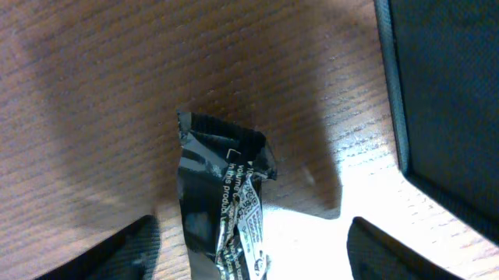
measured depth of the Oreo packet - 0.07 metres
wrist-cam TCP alignment to the Oreo packet - left: 0.01 metres, then up: 0.04 metres
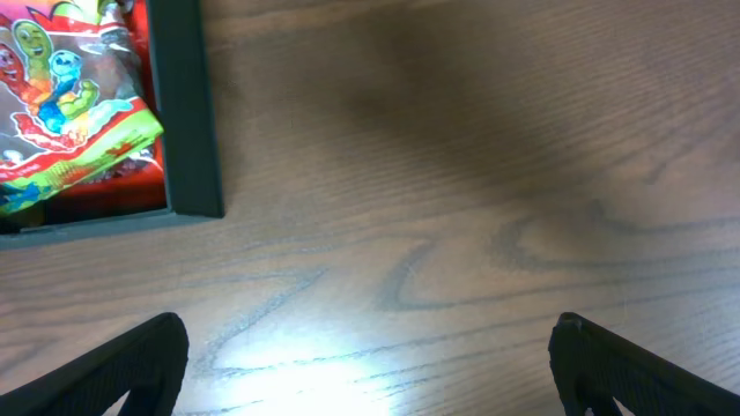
measured depth of the Haribo bag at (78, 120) - 0.19 metres
wrist-cam TCP alignment to the Haribo bag - left: 0.14 metres, then up: 0.03 metres
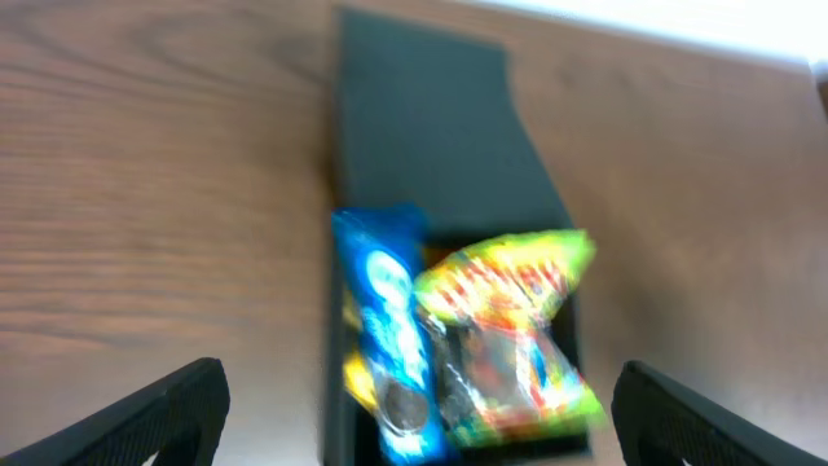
measured depth of the blue packet - 0.27 metres
